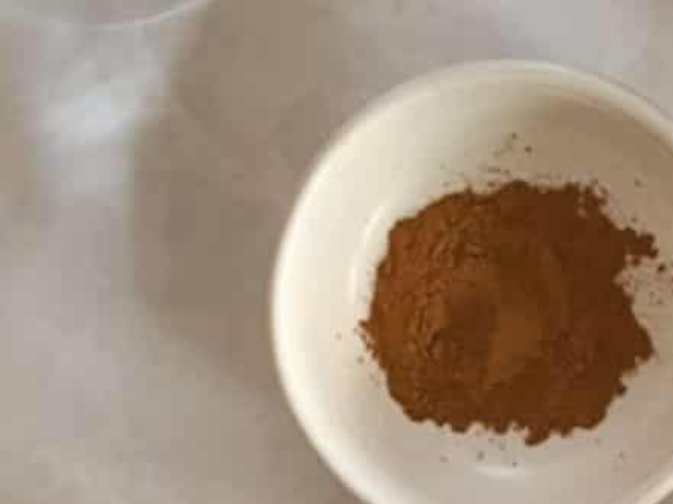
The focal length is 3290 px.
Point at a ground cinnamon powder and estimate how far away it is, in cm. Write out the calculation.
Position in the image: (508, 310)
Edge pixels: (367, 341), (653, 258)
Size in pixels = √((653 − 367)² + (341 − 258)²) = 298 px
Real size ≈ 5.0 cm
Distance from the camera = focal length × real size ÷ size in pixels = 3290 × 5.0 ÷ 298 = 55.2 cm
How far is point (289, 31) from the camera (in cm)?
55.8
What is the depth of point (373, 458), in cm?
54.6
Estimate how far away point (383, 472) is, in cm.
54.3
